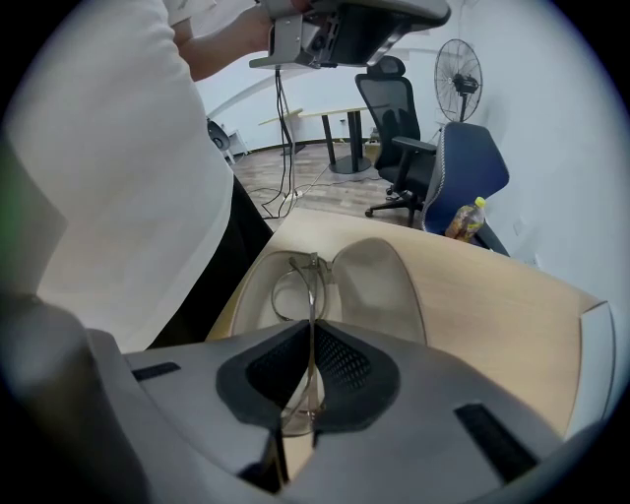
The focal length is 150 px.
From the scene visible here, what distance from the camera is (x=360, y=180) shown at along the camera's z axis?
1502mm

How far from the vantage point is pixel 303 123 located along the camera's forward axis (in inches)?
85.44

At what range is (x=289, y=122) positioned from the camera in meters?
1.98

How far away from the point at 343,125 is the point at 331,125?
0.20m

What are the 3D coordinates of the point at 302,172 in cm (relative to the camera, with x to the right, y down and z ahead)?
(-16.1, -99.1, 186.3)

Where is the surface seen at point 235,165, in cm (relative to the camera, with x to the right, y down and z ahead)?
(-173.7, -177.8, 280.0)

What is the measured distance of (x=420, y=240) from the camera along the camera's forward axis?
0.540 ft

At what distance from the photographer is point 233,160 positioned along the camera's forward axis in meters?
2.79

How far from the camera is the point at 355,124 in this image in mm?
1304

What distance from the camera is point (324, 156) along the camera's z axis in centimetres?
205.9

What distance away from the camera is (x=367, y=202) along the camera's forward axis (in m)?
1.29

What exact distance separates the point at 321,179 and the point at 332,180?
5.46 inches

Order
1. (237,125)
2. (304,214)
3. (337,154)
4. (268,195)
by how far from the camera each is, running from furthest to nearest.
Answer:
(237,125) → (337,154) → (268,195) → (304,214)

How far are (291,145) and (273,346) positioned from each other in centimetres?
304.9

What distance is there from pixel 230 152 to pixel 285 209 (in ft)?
9.31

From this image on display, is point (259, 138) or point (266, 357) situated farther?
point (259, 138)

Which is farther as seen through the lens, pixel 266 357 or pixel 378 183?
pixel 378 183

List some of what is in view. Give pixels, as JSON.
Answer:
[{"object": "thin wire-framed glasses", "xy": [310, 264]}, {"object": "open grey glasses case", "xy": [379, 281]}]
